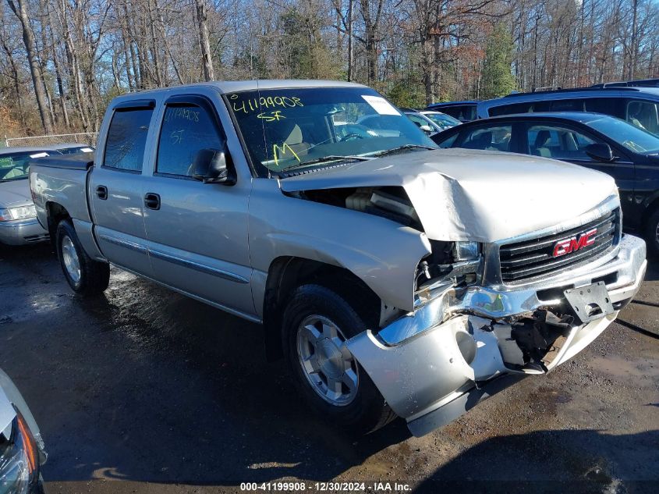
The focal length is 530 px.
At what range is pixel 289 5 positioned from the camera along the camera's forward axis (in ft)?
95.9

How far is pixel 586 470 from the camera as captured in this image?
9.07 ft

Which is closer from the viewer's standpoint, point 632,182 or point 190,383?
point 190,383

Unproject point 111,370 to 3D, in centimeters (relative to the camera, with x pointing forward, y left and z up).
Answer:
(429, 176, -99)

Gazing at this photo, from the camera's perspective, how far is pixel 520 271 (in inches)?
107

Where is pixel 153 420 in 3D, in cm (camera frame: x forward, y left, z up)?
(353, 117, -115)

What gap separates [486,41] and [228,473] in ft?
115

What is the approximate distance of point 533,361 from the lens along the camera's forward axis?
2691 mm

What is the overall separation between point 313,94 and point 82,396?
284cm

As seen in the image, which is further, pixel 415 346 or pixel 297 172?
pixel 297 172

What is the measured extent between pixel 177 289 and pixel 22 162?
6.74m

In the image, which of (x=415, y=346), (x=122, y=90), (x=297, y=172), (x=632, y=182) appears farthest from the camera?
(x=122, y=90)

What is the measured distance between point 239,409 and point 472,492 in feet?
5.29

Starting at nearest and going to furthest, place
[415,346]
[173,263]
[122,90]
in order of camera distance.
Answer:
[415,346], [173,263], [122,90]

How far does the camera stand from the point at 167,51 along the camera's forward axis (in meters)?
22.2

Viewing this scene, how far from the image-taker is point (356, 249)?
271 cm

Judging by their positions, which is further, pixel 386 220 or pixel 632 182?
pixel 632 182

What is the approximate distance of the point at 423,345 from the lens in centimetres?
247

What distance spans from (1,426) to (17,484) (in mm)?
226

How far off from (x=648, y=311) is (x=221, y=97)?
3.98 metres

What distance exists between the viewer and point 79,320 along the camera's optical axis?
5.45 m

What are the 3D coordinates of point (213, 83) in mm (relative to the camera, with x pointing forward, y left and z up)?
(4094, 893, 1258)

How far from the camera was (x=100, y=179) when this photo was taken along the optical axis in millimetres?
4984
